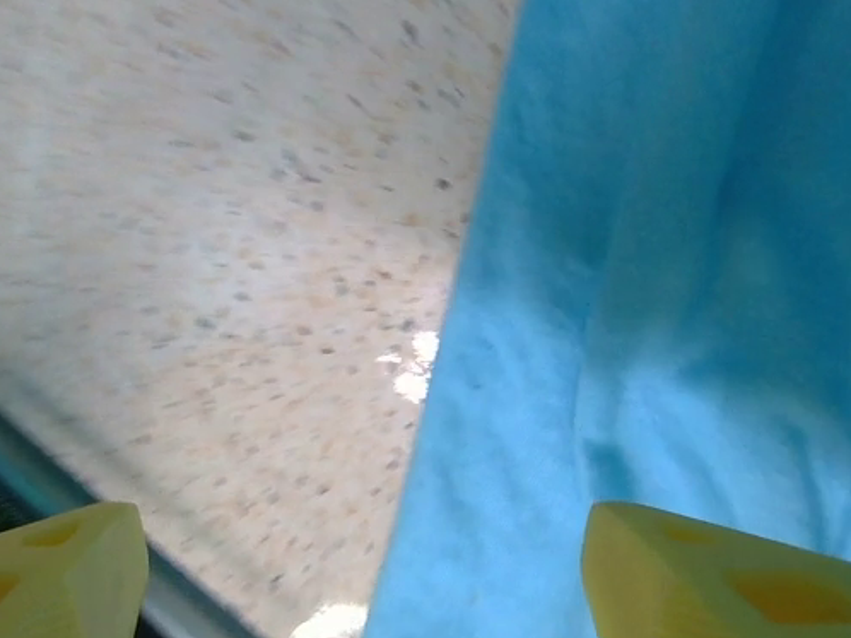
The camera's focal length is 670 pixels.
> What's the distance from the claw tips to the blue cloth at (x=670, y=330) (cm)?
7.6cm from the fingertips.
